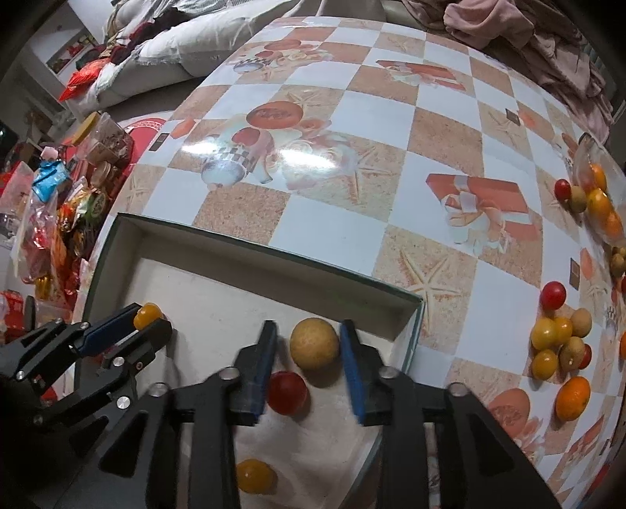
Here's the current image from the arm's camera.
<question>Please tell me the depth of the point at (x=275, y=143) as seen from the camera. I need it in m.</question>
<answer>The camera is 0.171m from the point at (x=275, y=143).</answer>
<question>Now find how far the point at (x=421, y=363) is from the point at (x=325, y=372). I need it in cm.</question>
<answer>Straight line: 5.6cm.</answer>
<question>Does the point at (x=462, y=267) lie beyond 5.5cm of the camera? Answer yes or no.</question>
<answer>yes</answer>
